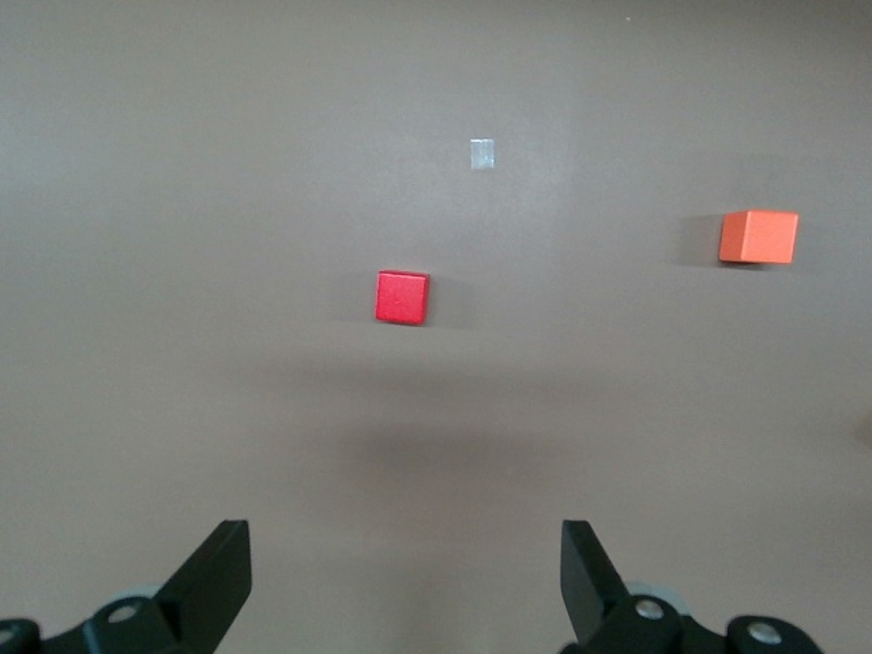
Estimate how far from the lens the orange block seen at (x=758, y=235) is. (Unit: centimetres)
approx. 51.1 cm
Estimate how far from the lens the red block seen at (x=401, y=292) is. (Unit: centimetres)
approx. 52.9 cm
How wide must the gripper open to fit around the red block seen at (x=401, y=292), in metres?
approx. 0.052 m
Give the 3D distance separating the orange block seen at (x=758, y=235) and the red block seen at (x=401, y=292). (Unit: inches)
approx. 13.9 in
